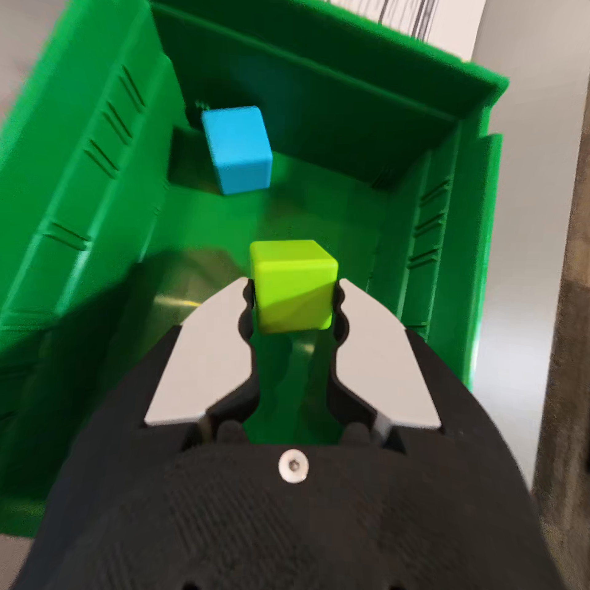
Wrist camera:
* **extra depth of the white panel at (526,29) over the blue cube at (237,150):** 0.117 m
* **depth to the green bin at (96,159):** 0.132 m
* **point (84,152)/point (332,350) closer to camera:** Point (84,152)
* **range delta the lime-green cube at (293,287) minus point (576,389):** -0.922 m
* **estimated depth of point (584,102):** 0.284 m
